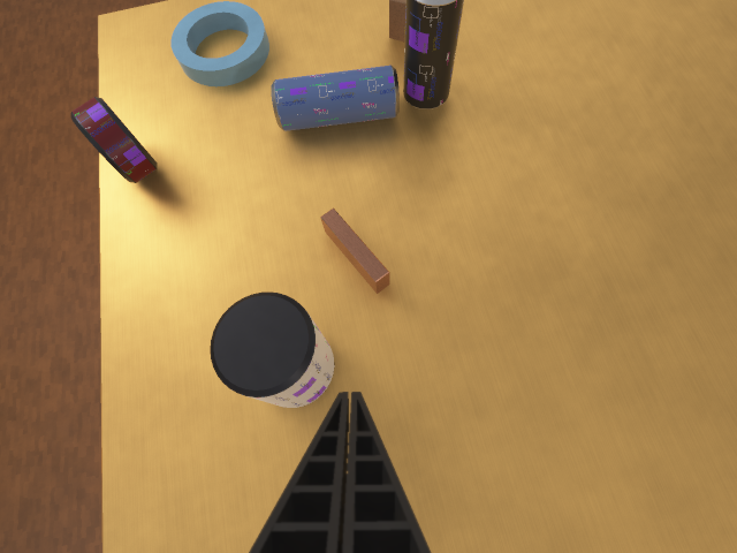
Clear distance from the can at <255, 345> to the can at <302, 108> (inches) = 8.6
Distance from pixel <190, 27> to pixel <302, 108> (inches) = 8.4
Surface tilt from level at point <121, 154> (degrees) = 65
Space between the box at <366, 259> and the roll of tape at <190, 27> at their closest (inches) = 9.2
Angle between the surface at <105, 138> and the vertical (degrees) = 51
